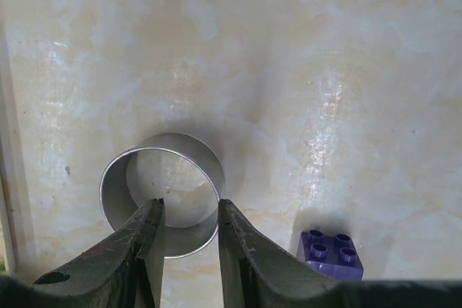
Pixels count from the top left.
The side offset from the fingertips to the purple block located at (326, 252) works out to 7 cm right.
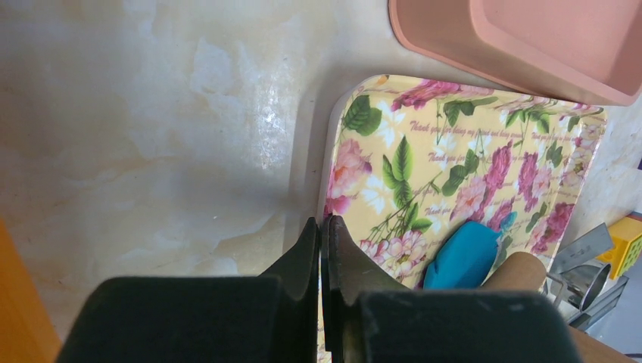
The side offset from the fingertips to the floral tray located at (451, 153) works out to 8 cm right.
